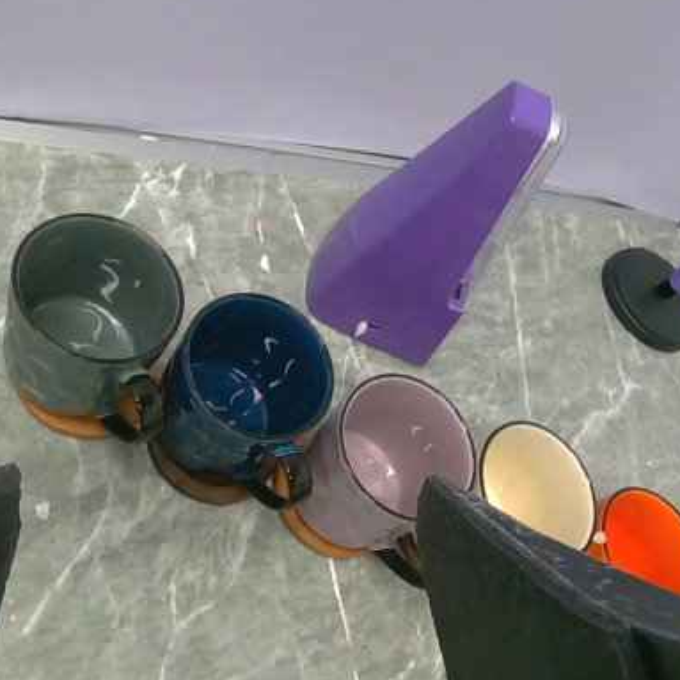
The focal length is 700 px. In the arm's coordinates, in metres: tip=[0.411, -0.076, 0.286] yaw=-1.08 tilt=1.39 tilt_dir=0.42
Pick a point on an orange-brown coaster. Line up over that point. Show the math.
Orange-brown coaster: pixel (208, 490)
Where the gripper would land: (53, 661)
Gap right in the picture ≈ 0.080 m
Gap up in the picture ≈ 0.105 m
Picture right, in the arm's axes = (cos(yaw), sin(yaw)) = (cos(-1.08), sin(-1.08)) = (0.471, -0.882)
Picture up, in the arm's axes = (-sin(yaw), cos(yaw)) = (0.882, 0.471)
Move = gap right × picture right + gap up × picture up = 0.080 × (0.471, -0.882) + 0.105 × (0.882, 0.471) = (0.130, -0.021) m
New position = tip + move = (0.411, -0.076) + (0.130, -0.021) = (0.541, -0.097) m
Length of the move = √(0.130² + (-0.021)²) = 0.132 m
Already lined up (within 0.02 m)? 0.132 ≥ 0.02, so no
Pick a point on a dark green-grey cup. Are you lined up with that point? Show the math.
Dark green-grey cup: pixel (94, 311)
Where the gripper would land: (53, 661)
Gap right in the picture ≈ -0.007 m (measured in the arm's xy plane; from this camera angle, the point appears right of the landing spot)
Gap up in the picture ≈ 0.201 m
Picture right, in the arm's axes = (cos(yaw), sin(yaw)) = (cos(-1.08), sin(-1.08)) = (0.471, -0.882)
Picture up, in the arm's axes = (-sin(yaw), cos(yaw)) = (0.882, 0.471)
Move = gap right × picture right + gap up × picture up = -0.007 × (0.471, -0.882) + 0.201 × (0.882, 0.471) = (0.174, 0.101) m
New position = tip + move = (0.411, -0.076) + (0.174, 0.101) = (0.585, 0.025) m
Length of the move = √(0.174² + 0.101²) = 0.201 m
Lined up (within 0.02 m)? 0.201 ≥ 0.02, so no
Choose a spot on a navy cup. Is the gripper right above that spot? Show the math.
Navy cup: pixel (249, 384)
Where the gripper would land: (53, 661)
Gap right in the picture ≈ 0.095 m
Gap up in the picture ≈ 0.169 m
Picture right, in the arm's axes = (cos(yaw), sin(yaw)) = (cos(-1.08), sin(-1.08)) = (0.471, -0.882)
Picture up, in the arm's axes = (-sin(yaw), cos(yaw)) = (0.882, 0.471)
Move = gap right × picture right + gap up × picture up = 0.095 × (0.471, -0.882) + 0.169 × (0.882, 0.471) = (0.194, -0.004) m
New position = tip + move = (0.411, -0.076) + (0.194, -0.004) = (0.605, -0.080) m
Length of the move = √(0.194² + (-0.004)²) = 0.194 m
Lined up (within 0.02 m)? 0.194 ≥ 0.02, so no
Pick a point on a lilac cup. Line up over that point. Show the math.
Lilac cup: pixel (395, 435)
Where the gripper would land: (53, 661)
Gap right in the picture ≈ 0.189 m
Gap up in the picture ≈ 0.142 m
Picture right, in the arm's axes = (cos(yaw), sin(yaw)) = (cos(-1.08), sin(-1.08)) = (0.471, -0.882)
Picture up, in the arm's axes = (-sin(yaw), cos(yaw)) = (0.882, 0.471)
Move = gap right × picture right + gap up × picture up = 0.189 × (0.471, -0.882) + 0.142 × (0.882, 0.471) = (0.214, -0.100) m
New position = tip + move = (0.411, -0.076) + (0.214, -0.100) = (0.625, -0.176) m
Length of the move = √(0.214² + (-0.100)²) = 0.236 m
Already lined up (within 0.02 m)? 0.236 ≥ 0.02, so no
